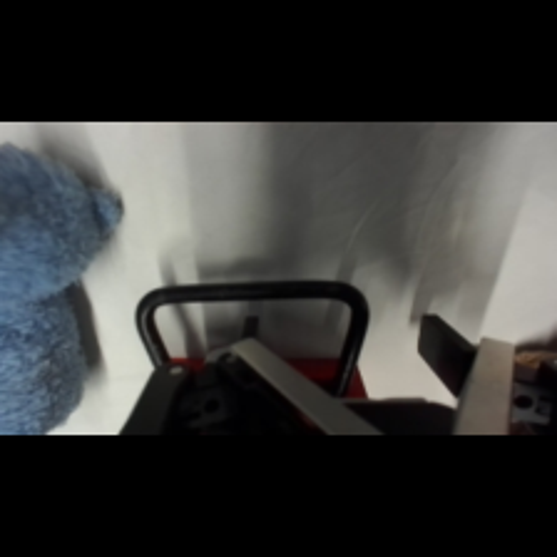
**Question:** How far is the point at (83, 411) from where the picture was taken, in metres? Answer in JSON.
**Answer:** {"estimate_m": 0.210}

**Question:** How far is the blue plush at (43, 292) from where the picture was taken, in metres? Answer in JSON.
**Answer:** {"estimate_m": 0.120}

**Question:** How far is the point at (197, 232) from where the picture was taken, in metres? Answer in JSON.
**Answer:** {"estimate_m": 0.149}

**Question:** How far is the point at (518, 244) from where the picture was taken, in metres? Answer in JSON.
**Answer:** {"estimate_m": 0.147}

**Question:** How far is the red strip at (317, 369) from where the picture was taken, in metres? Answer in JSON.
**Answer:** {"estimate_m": 0.174}

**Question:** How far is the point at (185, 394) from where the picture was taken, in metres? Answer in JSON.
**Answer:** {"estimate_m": 0.099}

